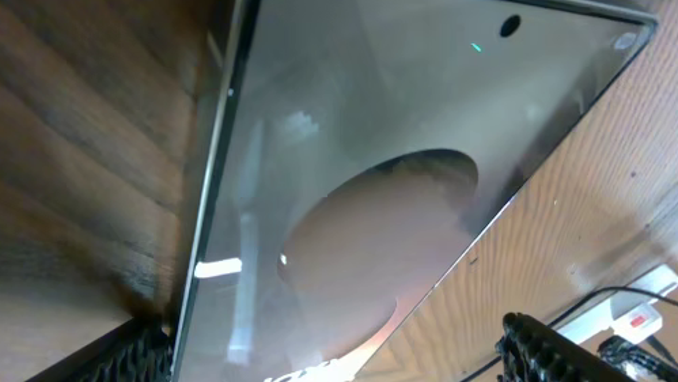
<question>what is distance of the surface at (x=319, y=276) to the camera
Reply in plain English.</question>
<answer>It's about 97 mm away.</answer>
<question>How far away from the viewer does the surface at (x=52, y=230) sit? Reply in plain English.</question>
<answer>Somewhere near 61 mm.</answer>
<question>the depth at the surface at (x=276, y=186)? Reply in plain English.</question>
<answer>67 mm, roughly.</answer>
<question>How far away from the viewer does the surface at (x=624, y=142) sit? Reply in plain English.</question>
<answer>Close to 153 mm.</answer>
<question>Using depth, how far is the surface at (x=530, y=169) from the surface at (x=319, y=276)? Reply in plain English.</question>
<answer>Approximately 54 mm.</answer>
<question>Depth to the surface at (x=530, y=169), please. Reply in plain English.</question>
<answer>102 mm from the camera.</answer>
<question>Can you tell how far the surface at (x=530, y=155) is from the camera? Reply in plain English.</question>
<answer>Roughly 96 mm.</answer>
